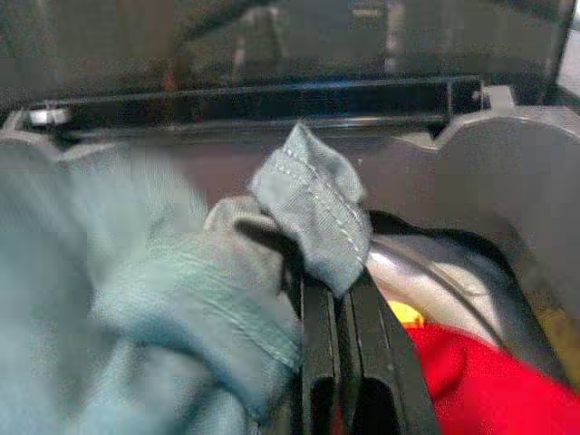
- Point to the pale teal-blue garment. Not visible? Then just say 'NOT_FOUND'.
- [181, 273]
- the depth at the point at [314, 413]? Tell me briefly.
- Roughly 2.6 inches from the viewpoint.
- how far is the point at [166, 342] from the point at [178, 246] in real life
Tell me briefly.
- Just about 0.8 inches.
